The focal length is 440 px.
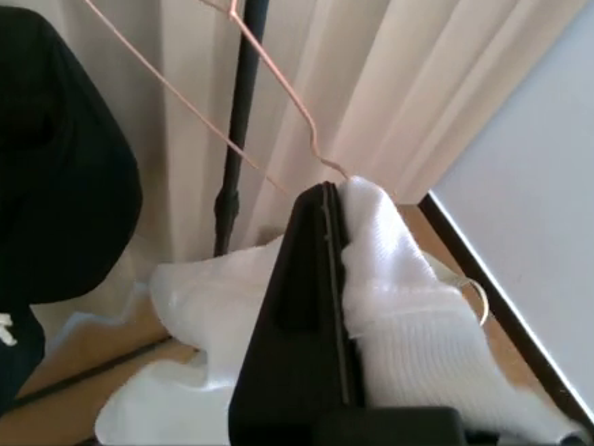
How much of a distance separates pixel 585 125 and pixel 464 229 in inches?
21.73

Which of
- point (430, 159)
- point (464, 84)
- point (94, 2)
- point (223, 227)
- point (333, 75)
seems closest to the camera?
point (94, 2)

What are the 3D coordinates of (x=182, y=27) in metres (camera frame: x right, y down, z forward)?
(-0.166, -0.286, 0.650)

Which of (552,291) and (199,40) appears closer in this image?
(199,40)

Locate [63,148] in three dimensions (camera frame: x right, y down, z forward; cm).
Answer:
(-29.6, -9.4, 56.9)

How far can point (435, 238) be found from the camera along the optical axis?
5.513 ft

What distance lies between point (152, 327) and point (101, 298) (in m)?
0.22

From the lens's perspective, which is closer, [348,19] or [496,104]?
[348,19]

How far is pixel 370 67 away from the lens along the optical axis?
0.92 m

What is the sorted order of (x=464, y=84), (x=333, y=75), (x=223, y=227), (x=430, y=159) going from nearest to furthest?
(x=223, y=227), (x=333, y=75), (x=464, y=84), (x=430, y=159)

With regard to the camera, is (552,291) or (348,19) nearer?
(348,19)

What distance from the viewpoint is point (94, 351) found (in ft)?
4.26

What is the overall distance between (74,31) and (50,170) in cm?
19.0

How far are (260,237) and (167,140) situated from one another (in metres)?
0.63

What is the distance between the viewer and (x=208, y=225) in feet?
3.88

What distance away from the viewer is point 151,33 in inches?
24.93

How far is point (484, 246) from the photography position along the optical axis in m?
1.52

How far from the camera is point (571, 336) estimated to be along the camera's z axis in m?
1.34

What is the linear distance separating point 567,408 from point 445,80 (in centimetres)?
115.5

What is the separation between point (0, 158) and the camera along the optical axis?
466 millimetres

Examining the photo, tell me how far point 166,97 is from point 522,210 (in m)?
1.10

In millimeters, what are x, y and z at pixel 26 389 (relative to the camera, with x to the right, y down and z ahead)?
(-723, 446, 1203)

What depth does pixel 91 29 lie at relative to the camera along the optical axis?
1.959 ft
